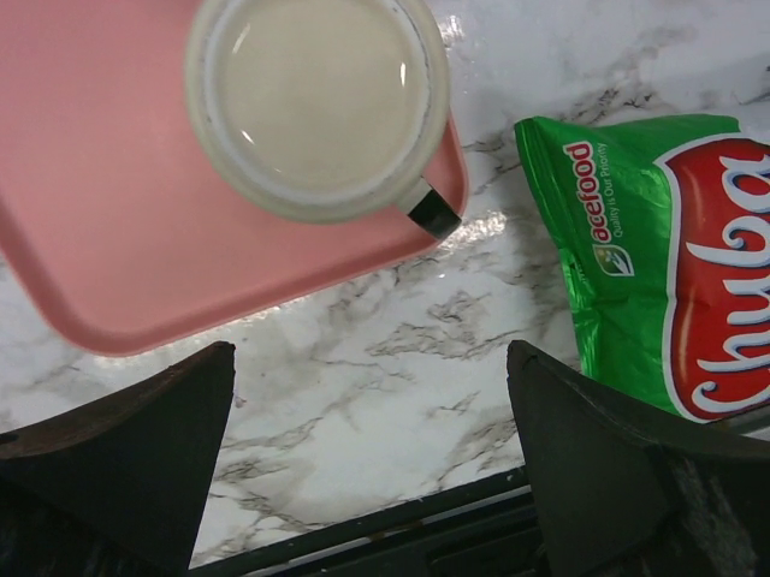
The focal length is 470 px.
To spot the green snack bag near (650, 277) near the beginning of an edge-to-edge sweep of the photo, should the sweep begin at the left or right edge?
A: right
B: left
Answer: A
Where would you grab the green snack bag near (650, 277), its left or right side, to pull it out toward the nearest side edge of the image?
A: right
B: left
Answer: A
